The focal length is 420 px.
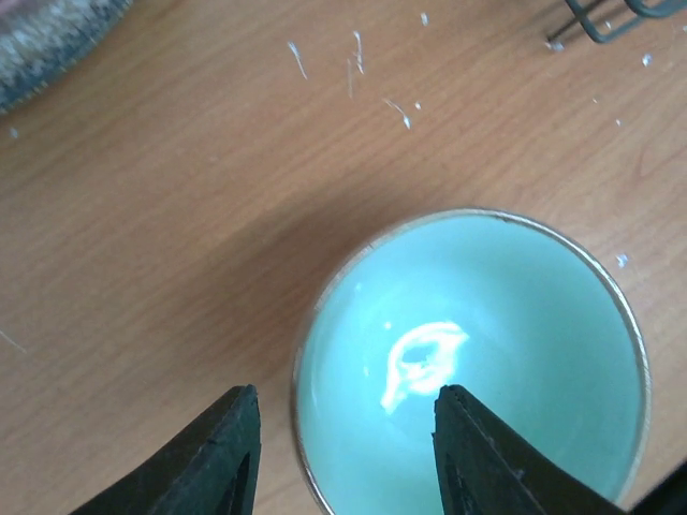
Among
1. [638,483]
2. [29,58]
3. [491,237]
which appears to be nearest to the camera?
[491,237]

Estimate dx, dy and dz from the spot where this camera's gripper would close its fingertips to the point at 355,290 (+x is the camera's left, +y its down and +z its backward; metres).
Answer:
(-0.004, -0.024, -0.047)

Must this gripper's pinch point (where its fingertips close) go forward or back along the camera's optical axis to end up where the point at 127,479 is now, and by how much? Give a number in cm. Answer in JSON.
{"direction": "back", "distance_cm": 3.8}

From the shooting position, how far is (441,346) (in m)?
0.18

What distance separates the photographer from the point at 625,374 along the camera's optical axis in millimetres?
143

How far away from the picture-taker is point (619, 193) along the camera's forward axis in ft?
0.70

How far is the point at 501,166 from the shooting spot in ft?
0.68

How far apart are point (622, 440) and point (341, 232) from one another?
132mm

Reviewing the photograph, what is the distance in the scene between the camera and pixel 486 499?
68 mm

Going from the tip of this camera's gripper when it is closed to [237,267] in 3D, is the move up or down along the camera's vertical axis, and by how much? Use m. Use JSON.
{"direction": "up", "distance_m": 0.031}

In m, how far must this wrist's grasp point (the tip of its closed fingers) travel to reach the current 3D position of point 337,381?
0.05

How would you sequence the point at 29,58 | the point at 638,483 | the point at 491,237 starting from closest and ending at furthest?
the point at 491,237 < the point at 29,58 < the point at 638,483

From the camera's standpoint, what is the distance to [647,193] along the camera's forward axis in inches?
8.43

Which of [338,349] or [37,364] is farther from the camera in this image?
[37,364]

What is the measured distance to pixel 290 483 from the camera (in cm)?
18.5

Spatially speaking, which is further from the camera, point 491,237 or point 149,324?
point 149,324

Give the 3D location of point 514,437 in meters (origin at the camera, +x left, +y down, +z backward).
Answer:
(-0.029, 0.029, -0.068)

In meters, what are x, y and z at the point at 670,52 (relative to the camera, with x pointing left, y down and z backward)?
(-0.176, -0.110, -0.221)

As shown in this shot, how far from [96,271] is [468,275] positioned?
0.517ft

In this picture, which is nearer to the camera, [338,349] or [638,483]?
[338,349]

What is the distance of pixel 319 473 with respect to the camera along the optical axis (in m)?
0.13

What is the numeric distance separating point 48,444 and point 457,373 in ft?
0.57

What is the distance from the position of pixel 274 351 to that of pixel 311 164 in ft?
0.29

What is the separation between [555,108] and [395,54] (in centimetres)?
8.6

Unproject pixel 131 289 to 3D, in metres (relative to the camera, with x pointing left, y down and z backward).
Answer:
(0.091, 0.013, -0.183)

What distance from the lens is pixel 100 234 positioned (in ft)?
0.60

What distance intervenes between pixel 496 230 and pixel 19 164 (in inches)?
7.85
